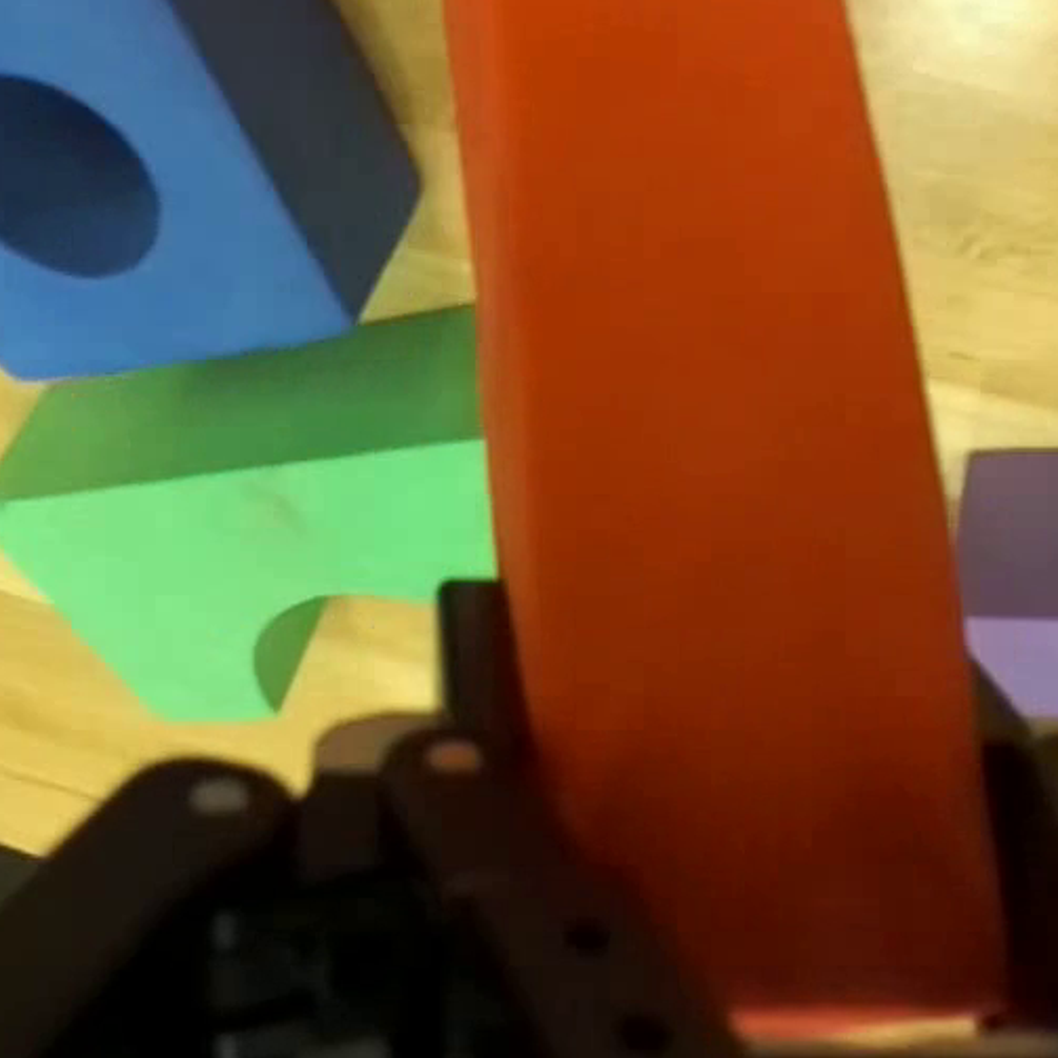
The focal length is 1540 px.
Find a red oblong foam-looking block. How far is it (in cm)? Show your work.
Pixel: (720, 535)
Edges: (484, 417), (913, 350)
Span in the image = √((913 − 484)² + (417 − 350)²) = 434 px
Actual span ≈ 3.9 cm
Depth = focal length × actual span ÷ span in the image = 1540 × 3.9 ÷ 434 = 13.8 cm
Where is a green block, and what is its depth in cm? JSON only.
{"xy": [215, 493], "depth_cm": 28.9}
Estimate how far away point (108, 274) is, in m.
0.251
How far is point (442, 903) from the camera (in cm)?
10.3
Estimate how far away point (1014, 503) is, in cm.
25.3
